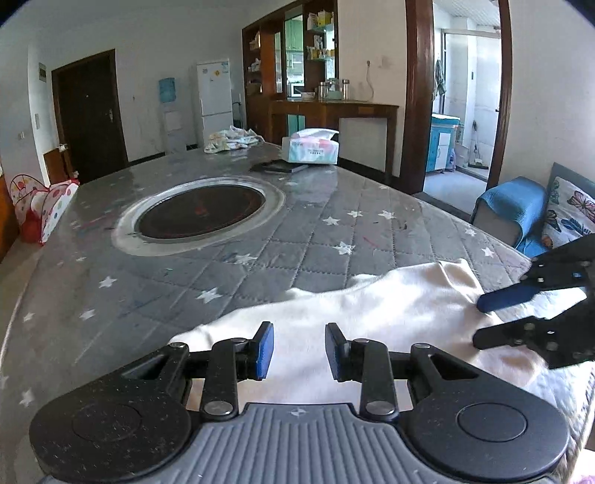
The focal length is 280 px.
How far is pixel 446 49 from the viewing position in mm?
2495

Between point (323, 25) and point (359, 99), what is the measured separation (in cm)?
106.5

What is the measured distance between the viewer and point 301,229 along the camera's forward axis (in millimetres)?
380

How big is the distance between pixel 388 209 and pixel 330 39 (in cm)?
304.7

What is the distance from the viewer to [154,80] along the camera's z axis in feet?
9.946

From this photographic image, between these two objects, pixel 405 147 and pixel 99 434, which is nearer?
pixel 99 434

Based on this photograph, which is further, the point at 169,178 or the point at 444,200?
the point at 444,200

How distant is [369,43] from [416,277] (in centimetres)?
251.3

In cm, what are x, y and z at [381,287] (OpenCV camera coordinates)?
(6.9, 2.2, 22.9)

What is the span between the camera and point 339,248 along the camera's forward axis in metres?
0.338

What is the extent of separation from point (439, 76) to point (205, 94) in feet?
10.468

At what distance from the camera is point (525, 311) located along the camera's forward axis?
0.689 feet

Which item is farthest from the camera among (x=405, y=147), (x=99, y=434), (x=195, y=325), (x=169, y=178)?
(x=405, y=147)

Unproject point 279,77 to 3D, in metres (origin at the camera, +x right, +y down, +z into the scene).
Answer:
(-0.309, -2.770, 3.504)

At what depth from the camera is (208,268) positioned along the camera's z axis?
310mm

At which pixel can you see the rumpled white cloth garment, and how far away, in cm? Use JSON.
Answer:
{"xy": [371, 308], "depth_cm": 21.3}

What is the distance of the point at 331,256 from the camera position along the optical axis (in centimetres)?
32.3

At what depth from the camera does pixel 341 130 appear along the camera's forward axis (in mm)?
2582
